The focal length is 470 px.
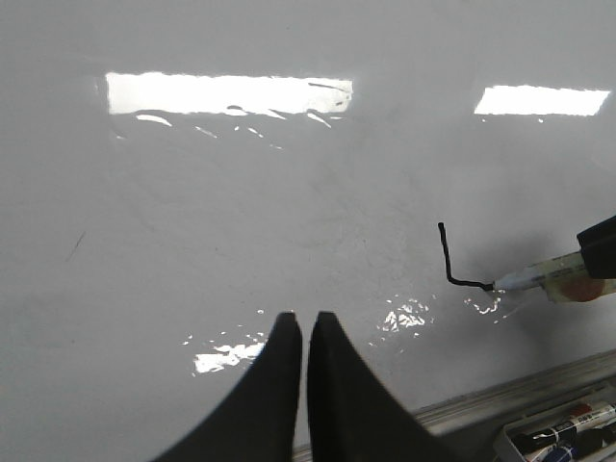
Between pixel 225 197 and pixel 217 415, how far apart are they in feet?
0.675

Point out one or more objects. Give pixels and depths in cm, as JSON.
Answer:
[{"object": "ink", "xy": [446, 252], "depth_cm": 33.0}]

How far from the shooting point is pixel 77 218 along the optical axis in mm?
236

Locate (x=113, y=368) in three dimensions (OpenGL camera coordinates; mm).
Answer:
(-94, -75, -231)

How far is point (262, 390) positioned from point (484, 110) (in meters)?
0.341

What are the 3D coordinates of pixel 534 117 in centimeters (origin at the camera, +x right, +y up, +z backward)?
(18.5, 7.7, -39.1)

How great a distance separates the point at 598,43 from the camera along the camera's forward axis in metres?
0.448

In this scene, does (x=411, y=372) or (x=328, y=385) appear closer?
(x=328, y=385)

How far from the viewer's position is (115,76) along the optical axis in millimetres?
255

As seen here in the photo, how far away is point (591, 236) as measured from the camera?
295mm

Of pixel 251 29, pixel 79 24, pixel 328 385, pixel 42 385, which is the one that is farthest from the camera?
pixel 251 29

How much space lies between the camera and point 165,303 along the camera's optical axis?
0.806ft

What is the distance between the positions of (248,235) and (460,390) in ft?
0.579

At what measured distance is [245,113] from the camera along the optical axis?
0.931ft

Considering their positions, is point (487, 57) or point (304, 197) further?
point (487, 57)

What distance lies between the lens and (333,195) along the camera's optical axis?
300 mm

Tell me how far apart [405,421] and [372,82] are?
28.5 centimetres

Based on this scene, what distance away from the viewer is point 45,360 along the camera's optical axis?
0.220m
